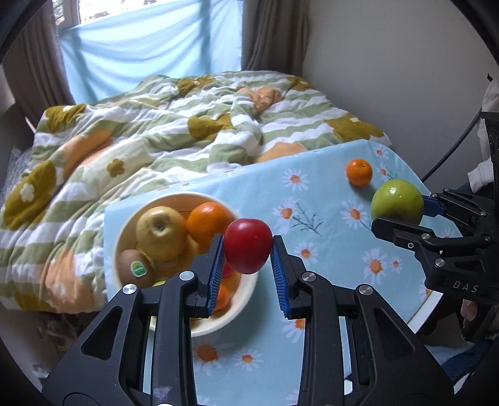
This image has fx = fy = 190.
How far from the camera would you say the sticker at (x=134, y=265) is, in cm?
19.5
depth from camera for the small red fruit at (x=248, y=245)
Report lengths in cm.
10.3
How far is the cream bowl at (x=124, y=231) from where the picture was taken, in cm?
23.0
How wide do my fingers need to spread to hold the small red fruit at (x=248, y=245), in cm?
2.8
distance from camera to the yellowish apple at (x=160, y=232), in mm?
207
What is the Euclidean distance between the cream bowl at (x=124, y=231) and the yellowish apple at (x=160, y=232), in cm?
7.7
